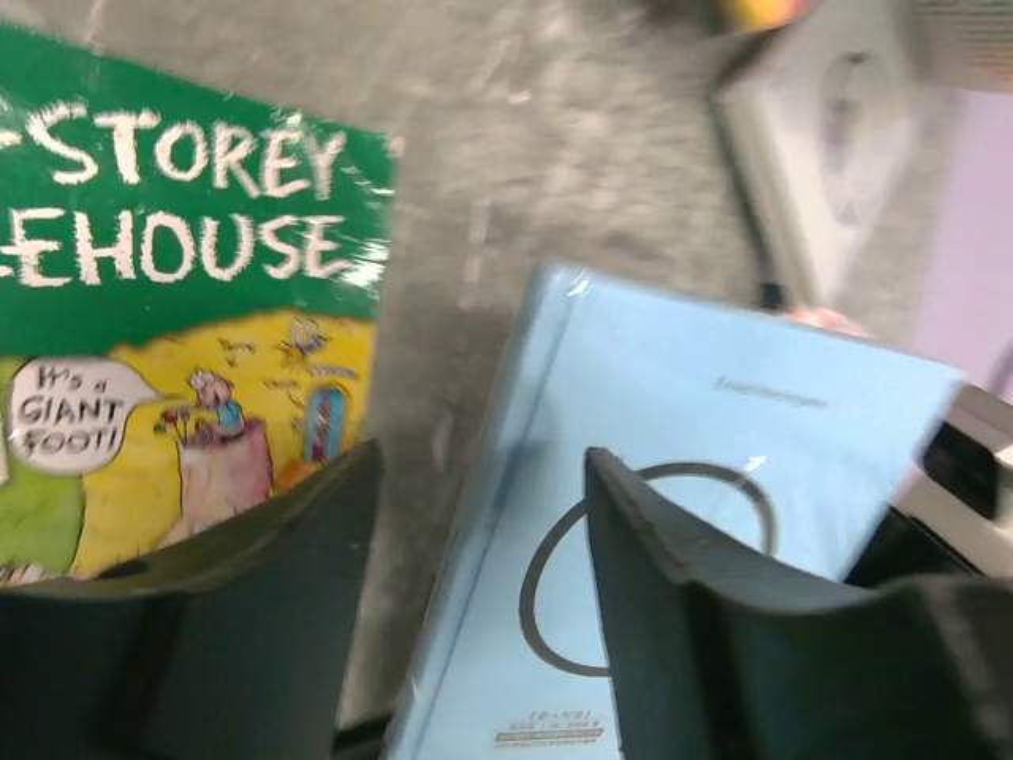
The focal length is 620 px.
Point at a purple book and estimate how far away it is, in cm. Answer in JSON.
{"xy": [966, 323], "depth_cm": 64.6}
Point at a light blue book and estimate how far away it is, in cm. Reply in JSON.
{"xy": [779, 428], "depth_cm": 18.4}
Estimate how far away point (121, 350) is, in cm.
14.5
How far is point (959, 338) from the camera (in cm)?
64.9
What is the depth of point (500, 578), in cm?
18.3
